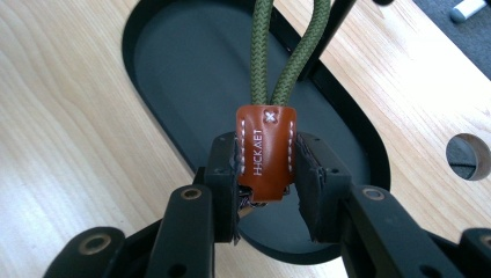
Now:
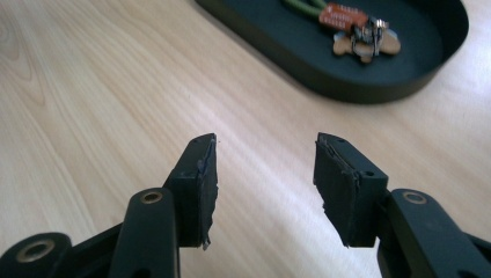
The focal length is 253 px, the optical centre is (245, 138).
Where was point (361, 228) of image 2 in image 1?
on the gripper
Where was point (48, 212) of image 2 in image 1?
out of view
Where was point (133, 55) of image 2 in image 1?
[64, 155]
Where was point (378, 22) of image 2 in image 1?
hidden
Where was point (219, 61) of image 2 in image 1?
[156, 180]
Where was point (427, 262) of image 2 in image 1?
on the gripper
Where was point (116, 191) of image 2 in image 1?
out of view
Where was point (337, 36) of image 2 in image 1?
hidden
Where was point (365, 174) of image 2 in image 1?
on the gripper
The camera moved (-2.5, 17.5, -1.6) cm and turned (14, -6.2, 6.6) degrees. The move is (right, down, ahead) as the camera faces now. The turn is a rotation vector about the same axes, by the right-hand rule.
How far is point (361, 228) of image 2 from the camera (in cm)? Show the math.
In image 1: it moves with the camera, so can't triangulate
Depth by eye ≈ 7.5 cm
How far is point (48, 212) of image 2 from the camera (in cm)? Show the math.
In image 1: out of view, so can't triangulate
Depth by eye ≈ 18.9 cm
